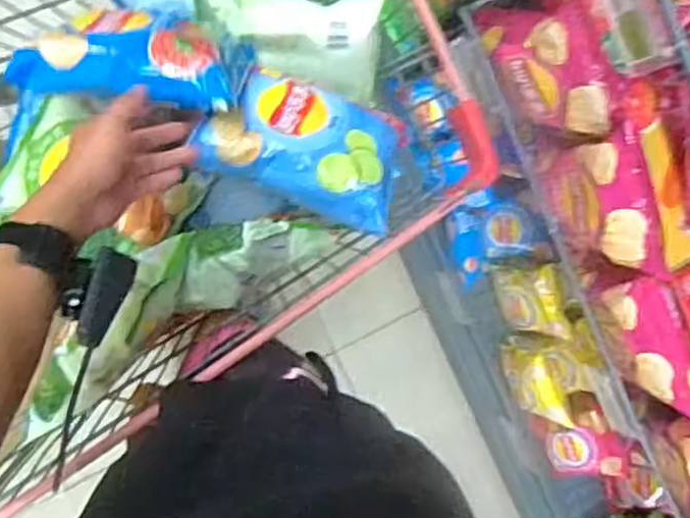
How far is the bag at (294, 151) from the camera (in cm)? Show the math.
Endpoints: (196, 126), (390, 207)
Physical size ~ 19.9 cm
Apparent size = sqrt((390 - 196)**2 + (207 - 126)**2) = 210 px
Focal length ~ 720 px
Depth = focal length * physical size / apparent size = 720 * 19.9 / 210 = 68.2 cm
